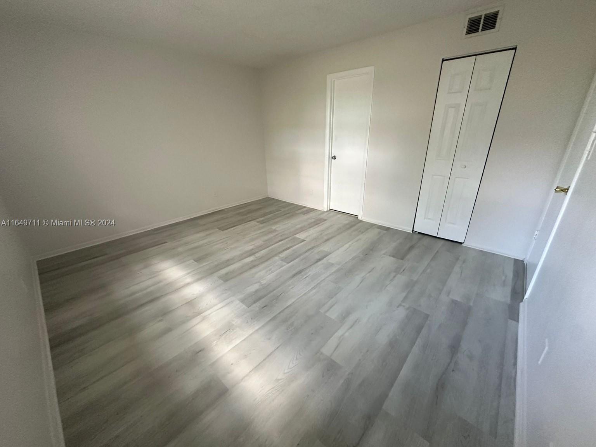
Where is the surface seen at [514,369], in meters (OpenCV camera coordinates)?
(1.38, 0.93, 1.44)

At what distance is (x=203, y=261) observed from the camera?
2703 millimetres

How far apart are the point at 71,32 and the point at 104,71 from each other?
1.32ft

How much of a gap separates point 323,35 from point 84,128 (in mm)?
3247

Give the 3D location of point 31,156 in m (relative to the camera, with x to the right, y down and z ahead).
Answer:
(-3.02, -0.75, 2.56)

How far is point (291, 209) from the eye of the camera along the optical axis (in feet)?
14.7

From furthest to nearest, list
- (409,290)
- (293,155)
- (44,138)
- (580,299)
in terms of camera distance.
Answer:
(293,155) → (44,138) → (409,290) → (580,299)

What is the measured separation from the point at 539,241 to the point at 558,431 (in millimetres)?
2038

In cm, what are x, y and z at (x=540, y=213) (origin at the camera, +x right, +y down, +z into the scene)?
(256, -10, 238)

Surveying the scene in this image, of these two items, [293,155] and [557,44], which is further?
[293,155]

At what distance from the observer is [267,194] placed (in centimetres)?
534

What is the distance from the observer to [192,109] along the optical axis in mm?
3689

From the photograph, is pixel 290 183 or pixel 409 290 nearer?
pixel 409 290

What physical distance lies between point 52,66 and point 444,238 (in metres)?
5.17

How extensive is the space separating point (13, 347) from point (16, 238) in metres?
2.04

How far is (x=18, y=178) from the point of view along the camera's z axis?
8.29 ft

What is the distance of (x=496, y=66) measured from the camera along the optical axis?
234cm

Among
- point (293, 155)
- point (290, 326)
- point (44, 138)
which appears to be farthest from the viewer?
point (293, 155)

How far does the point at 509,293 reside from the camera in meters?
2.09

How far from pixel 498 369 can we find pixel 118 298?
304cm

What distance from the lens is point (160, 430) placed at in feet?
3.83

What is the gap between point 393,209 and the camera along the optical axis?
11.3 feet
